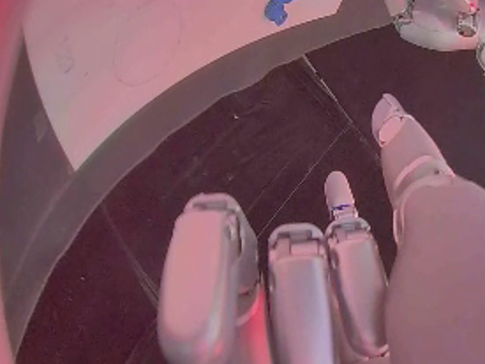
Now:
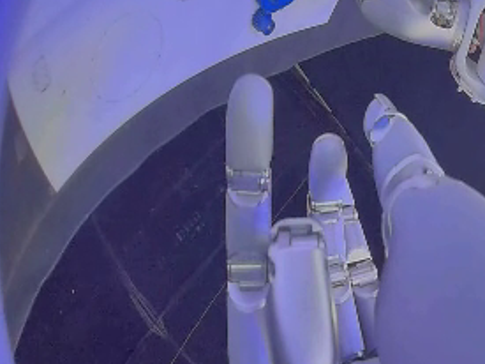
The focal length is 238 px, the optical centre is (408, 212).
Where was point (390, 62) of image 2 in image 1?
[397, 53]
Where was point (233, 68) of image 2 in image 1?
[246, 56]
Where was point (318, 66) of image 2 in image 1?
[325, 55]
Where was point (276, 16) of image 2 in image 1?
[288, 7]
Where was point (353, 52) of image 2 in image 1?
[360, 42]
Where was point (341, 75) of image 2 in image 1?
[347, 65]
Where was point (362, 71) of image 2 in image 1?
[368, 61]
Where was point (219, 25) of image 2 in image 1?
[234, 15]
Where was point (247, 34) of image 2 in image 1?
[260, 24]
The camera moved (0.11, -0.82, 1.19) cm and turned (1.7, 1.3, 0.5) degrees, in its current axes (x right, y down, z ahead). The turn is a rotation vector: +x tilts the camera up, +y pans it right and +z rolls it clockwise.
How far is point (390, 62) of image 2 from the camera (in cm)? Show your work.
Same point in image 1: (397, 53)
Lens distortion: too large to triangulate
Estimated depth ~ 94.0 cm
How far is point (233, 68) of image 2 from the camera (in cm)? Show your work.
Same point in image 1: (246, 56)
Lens distortion: too large to triangulate
Estimated depth ~ 22.1 cm
